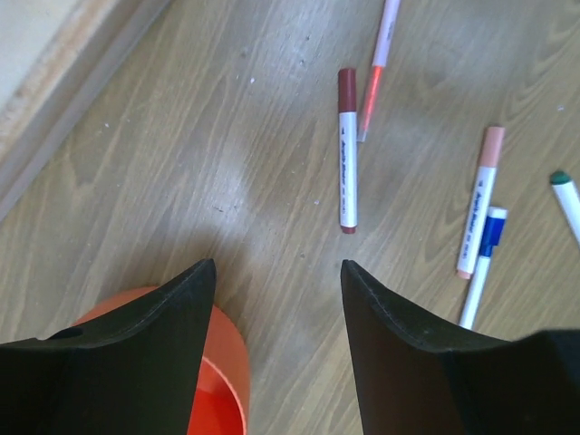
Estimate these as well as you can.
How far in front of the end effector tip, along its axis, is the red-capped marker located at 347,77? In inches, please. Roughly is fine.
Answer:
Approximately 6 inches
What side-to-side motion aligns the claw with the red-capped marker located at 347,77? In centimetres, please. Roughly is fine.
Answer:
5 centimetres to the right
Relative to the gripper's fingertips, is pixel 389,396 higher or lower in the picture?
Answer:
Lower
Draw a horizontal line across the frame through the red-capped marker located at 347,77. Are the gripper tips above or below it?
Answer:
Below
